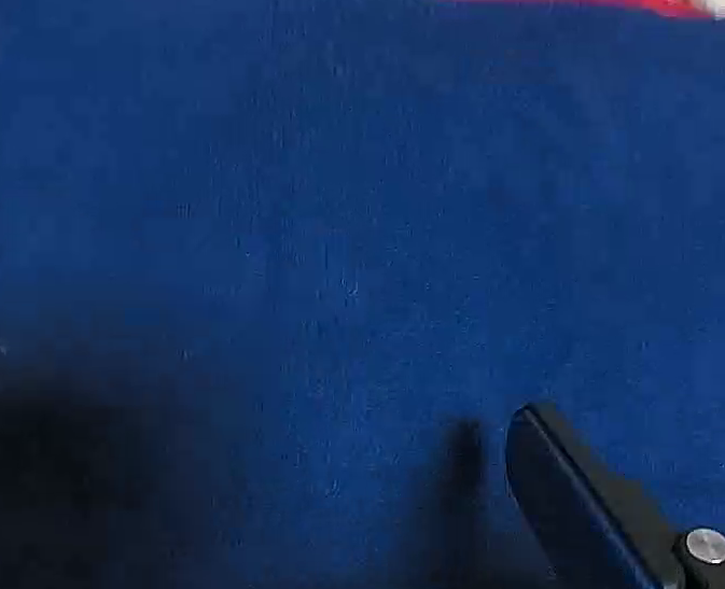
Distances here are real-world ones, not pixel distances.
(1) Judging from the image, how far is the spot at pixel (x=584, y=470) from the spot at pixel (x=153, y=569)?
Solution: 7.6 cm
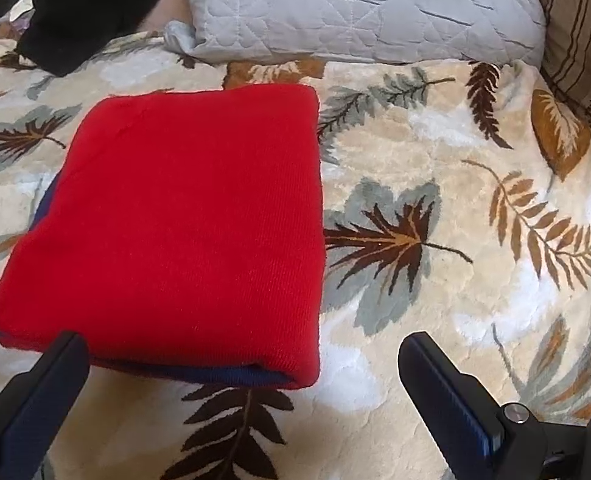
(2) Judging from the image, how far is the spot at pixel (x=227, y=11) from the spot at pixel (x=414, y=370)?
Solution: 42.8 cm
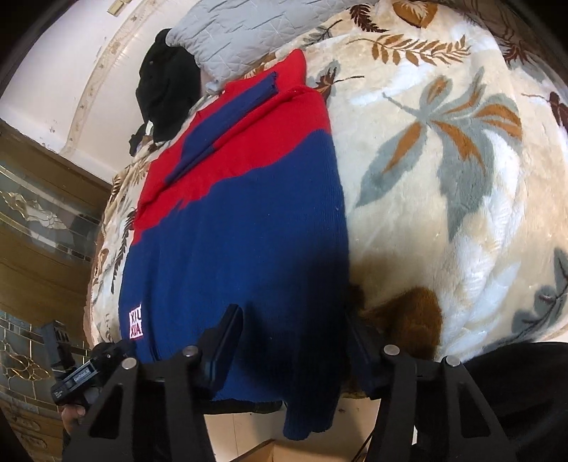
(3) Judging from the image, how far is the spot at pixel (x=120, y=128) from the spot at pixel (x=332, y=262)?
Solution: 136.1 cm
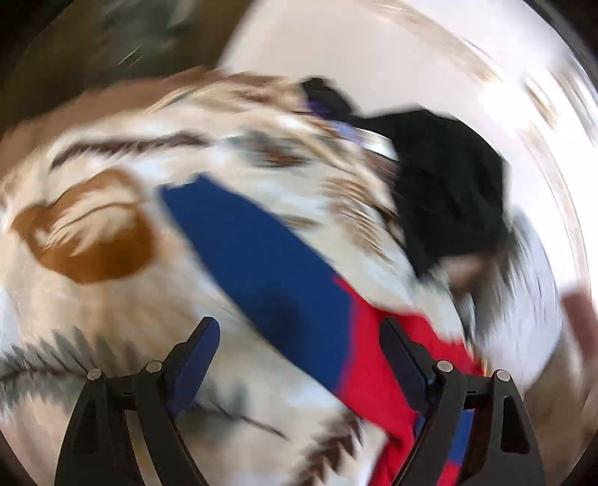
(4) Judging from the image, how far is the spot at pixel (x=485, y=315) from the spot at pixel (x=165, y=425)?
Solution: 55.5 cm
